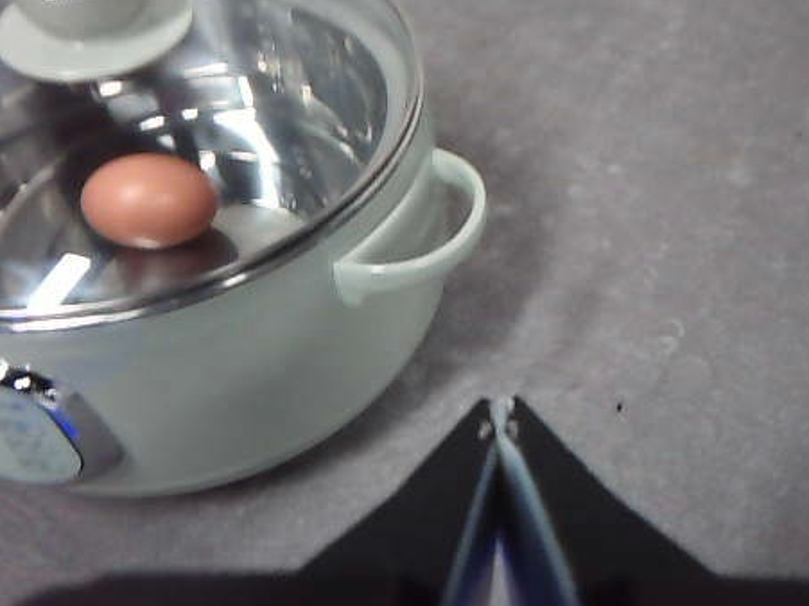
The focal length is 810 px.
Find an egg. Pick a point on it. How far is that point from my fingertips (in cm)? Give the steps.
Where the fingertips would meet: pixel (499, 418), depth: about 13.4 cm
Egg: pixel (149, 199), depth: about 35.8 cm
Ahead = object depth - fingertip depth = 35.8 - 13.4 = 22.4 cm
Right of the fingertips: about -15.4 cm
Down from the fingertips: about -5.4 cm
Straight-line distance = sqrt(ahead^2 + right^2 + down^2) = sqrt(22.4^2 + (-15.4)^2 + (-5.4)^2) = 27.7 cm
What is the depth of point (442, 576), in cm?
7.9
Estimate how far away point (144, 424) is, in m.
0.286
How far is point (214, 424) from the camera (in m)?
0.300
